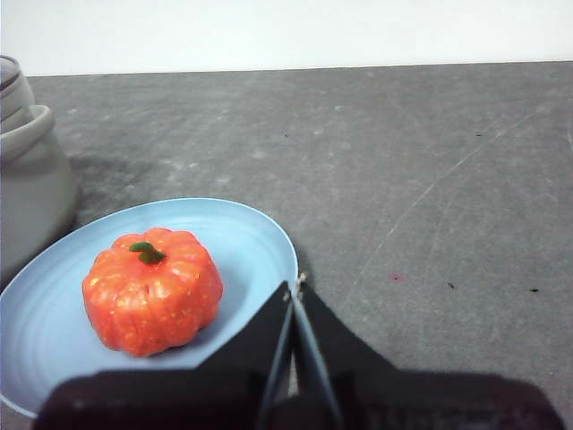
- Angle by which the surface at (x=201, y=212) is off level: 50°
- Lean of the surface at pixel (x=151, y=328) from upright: 8°
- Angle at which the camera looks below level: 36°
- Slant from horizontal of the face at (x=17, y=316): 49°
